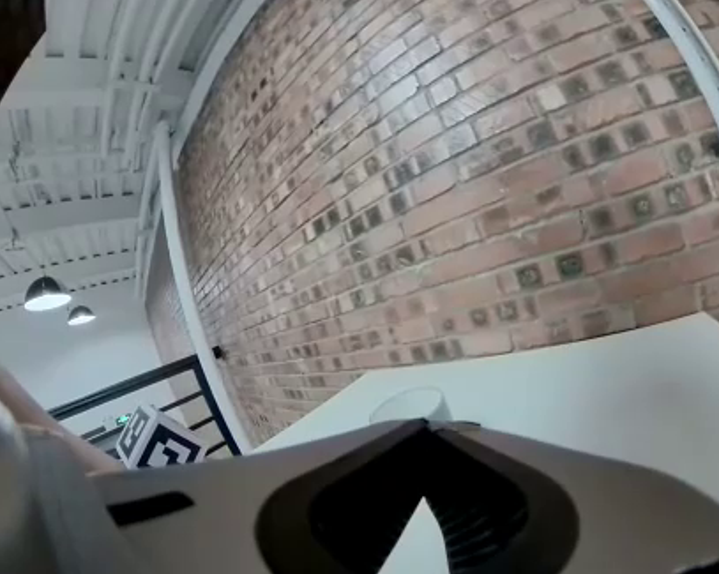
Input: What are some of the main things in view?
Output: Wall, table, cup, hanging lamps, railing, marker cube, gripper
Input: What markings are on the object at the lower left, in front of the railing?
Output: It has bold dark and white blocky patterns on its faces, like square printed markers.
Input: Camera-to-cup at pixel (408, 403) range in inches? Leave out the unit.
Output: 11.2
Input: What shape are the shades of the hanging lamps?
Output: Domes
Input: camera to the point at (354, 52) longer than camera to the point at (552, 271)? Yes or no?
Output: yes
